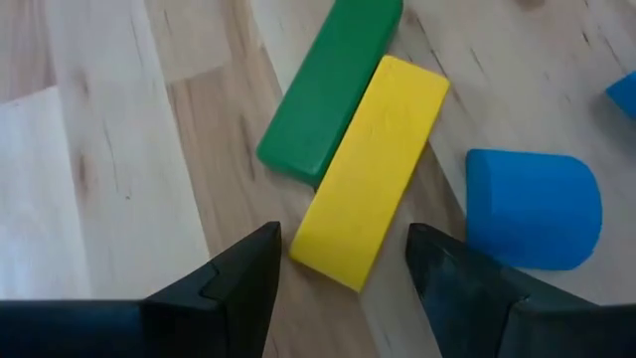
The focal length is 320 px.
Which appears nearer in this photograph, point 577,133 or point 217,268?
point 217,268

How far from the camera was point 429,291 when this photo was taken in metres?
0.09

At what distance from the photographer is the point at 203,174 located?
0.377ft

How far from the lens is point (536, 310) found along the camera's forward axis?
0.179 ft

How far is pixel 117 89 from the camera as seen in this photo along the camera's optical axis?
125 millimetres

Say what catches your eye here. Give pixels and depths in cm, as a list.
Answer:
- yellow bar [371, 189]: 9.4 cm
- rounded blue block [534, 206]: 8.7 cm
- green bar [330, 89]: 10.4 cm

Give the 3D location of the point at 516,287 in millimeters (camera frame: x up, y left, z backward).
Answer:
(-21, -39, -63)

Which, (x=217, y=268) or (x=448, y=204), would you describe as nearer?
(x=217, y=268)

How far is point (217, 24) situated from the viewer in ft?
0.42

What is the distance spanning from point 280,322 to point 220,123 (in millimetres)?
73

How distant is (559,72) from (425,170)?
2.46 inches

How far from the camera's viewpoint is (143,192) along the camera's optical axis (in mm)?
115

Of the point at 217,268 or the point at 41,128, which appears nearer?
the point at 217,268

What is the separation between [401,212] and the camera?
4.23 inches

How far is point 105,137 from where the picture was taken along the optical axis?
121 mm

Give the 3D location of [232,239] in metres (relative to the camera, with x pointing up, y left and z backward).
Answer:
(-0.019, 0.030, -0.109)

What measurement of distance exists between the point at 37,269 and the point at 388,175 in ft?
0.41

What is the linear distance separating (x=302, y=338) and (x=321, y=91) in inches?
3.09
